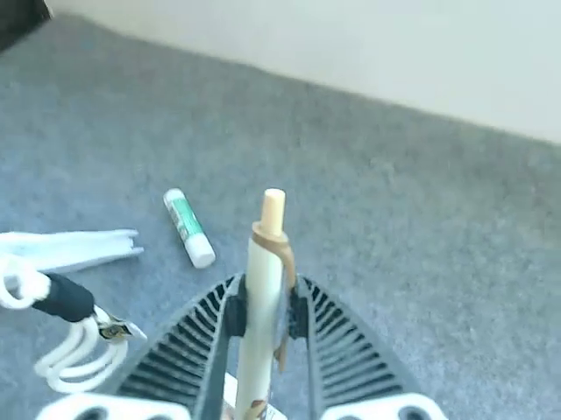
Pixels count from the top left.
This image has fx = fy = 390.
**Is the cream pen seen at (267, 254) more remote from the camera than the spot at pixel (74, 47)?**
no

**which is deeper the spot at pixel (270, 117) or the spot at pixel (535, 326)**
the spot at pixel (270, 117)

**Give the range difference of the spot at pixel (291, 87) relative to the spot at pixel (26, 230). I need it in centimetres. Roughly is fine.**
12 centimetres

